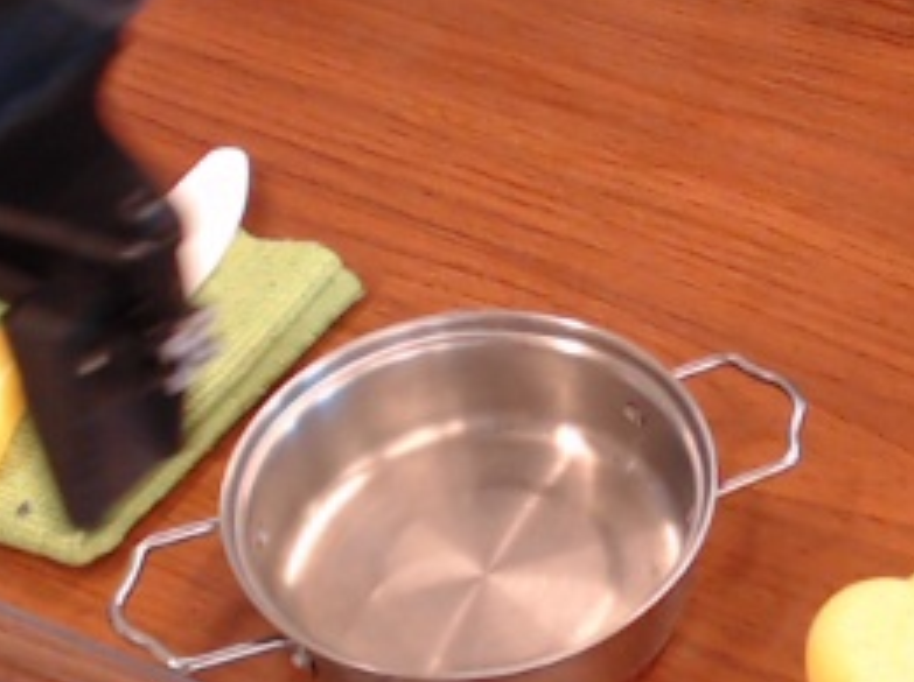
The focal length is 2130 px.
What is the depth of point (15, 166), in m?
0.307
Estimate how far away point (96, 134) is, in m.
0.312
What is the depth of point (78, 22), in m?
0.324
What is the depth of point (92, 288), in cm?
30.9
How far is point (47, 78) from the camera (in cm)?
32.2
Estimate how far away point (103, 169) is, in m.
0.307
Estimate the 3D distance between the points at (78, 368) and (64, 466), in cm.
2.7
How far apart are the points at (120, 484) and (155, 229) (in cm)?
6.3
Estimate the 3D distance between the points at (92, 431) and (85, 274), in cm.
2.7
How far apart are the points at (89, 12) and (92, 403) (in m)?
0.061
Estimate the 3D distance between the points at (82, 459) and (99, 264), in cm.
3.6
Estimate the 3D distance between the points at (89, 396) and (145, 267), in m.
0.024
